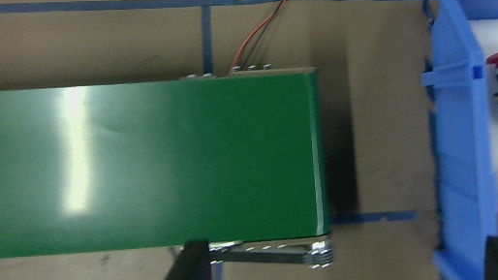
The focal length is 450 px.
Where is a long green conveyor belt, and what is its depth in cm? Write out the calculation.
Position in the image: (155, 165)
Edges: (152, 82), (164, 245)
Apparent size = √((164 - 152)² + (245 - 82)²) = 163 px
True size ≈ 14.6 cm
Depth = focal length · true size / apparent size = 450 · 14.6 / 163 = 40.3 cm
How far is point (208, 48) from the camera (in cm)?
47.8
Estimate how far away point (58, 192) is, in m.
0.400
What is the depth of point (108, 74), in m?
0.473
